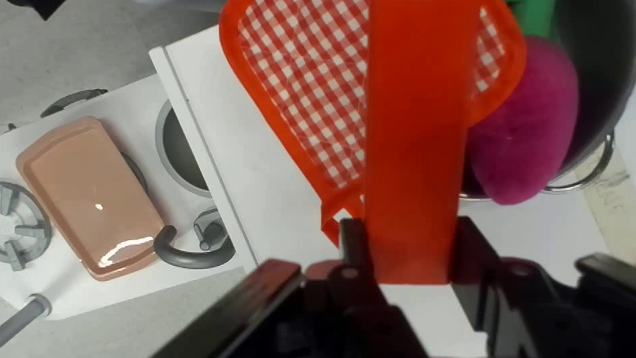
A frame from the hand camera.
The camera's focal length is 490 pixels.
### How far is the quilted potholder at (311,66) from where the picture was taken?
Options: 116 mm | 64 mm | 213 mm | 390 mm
213 mm

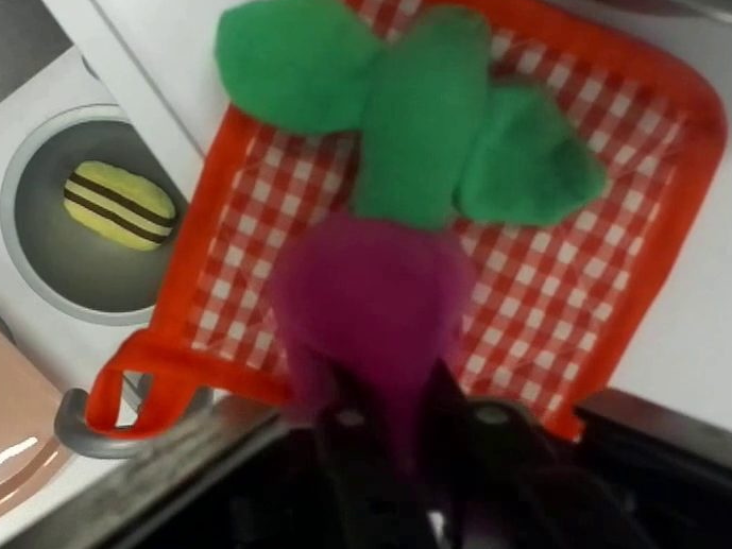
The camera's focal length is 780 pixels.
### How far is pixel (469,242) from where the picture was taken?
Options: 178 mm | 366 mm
178 mm

